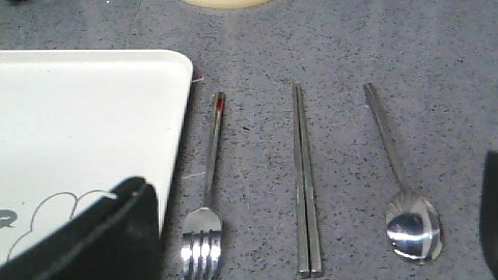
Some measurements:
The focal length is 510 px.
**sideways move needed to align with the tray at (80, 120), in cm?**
Left: 19.2 centimetres.

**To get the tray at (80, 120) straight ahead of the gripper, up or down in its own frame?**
Down.

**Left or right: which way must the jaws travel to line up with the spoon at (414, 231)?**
Right.

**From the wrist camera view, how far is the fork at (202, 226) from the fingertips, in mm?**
235 millimetres.

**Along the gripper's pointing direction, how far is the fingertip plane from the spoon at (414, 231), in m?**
0.180 metres.

